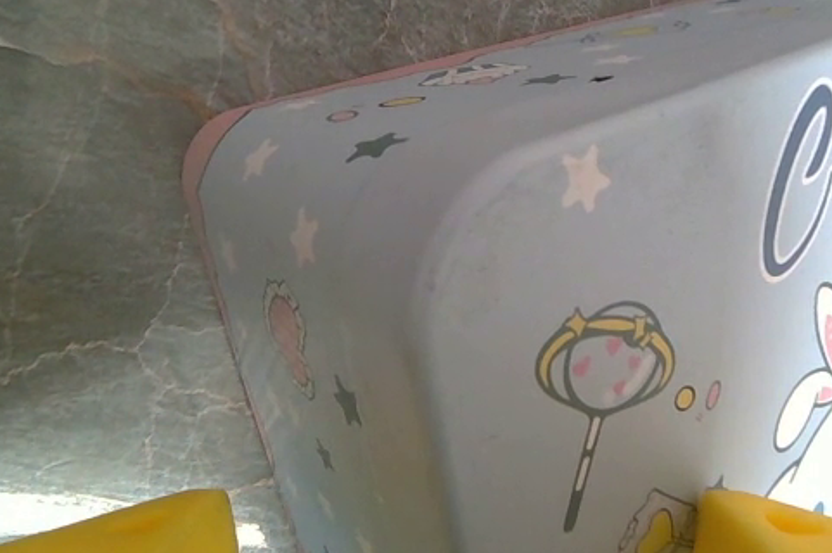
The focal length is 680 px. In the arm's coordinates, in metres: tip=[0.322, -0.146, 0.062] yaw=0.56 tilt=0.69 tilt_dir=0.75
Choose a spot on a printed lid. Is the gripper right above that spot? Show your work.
Printed lid: at (737, 287)
Going straight down, the gripper lands at: (460, 522)
Offset right in the picture ≈ 0.026 m
Offset up in the picture ≈ 0.034 m
Picture right, in the arm's axes = (cos(yaw), sin(yaw)) = (cos(0.56), sin(0.56)) = (0.847, 0.531)
Picture up, in the arm's axes = (-sin(yaw), cos(yaw)) = (-0.531, 0.847)
Move = offset right · picture right + offset up · picture up = 0.026 · (0.847, 0.531) + 0.034 · (-0.531, 0.847) = (0.004, 0.043) m
New position = tip + move = (0.322, -0.146) + (0.004, 0.043) = (0.326, -0.103) m
Distance to move = √(0.004² + 0.043²) = 0.043 m
Lined up (within 0.02 m)? 0.043 ≥ 0.02, so no
